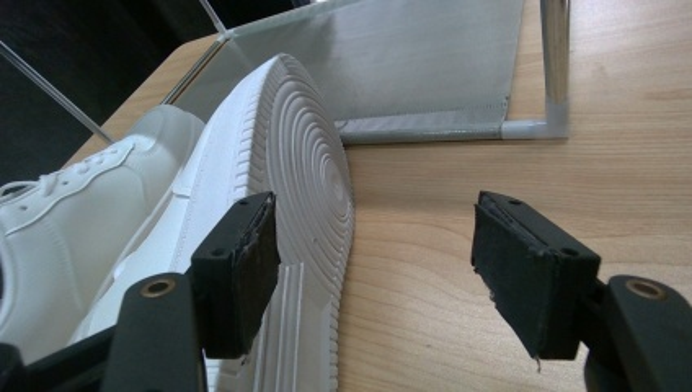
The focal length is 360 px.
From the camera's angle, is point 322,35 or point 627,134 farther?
point 322,35

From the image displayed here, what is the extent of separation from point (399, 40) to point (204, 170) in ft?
0.864

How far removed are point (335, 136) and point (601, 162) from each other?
0.154 metres

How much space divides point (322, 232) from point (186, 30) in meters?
1.637

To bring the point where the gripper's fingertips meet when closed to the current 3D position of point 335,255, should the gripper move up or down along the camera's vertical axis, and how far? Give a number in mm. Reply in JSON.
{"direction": "down", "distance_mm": 26}

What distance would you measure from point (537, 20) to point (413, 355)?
0.266m

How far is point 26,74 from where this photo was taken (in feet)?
1.203

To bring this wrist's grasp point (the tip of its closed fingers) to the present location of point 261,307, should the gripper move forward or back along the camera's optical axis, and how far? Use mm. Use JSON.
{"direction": "back", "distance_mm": 31}

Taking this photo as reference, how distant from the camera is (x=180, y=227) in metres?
0.142

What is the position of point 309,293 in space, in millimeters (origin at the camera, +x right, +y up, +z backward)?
(-16, -43, -156)

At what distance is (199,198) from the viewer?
140 mm

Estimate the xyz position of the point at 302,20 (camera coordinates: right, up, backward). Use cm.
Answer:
(-5.7, 23.5, -47.4)

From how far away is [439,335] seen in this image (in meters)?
0.167

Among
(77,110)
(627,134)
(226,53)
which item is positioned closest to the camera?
(627,134)

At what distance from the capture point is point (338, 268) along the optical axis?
190 mm

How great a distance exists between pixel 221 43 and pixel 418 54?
376 mm

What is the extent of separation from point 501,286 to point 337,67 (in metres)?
0.315

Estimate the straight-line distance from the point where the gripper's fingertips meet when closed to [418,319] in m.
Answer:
0.089

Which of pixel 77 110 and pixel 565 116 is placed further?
pixel 77 110

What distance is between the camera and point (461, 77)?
0.271 meters

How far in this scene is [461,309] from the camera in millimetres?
171

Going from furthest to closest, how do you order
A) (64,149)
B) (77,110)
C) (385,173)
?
(64,149) → (77,110) → (385,173)

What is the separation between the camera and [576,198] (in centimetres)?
18.0

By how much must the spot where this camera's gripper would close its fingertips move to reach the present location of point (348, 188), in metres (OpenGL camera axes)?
(-0.007, 0.011, -0.124)

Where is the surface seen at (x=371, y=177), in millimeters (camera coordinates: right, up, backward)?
(18, 13, -249)

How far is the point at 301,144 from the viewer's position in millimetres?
182

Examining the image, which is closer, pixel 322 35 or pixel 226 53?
pixel 322 35
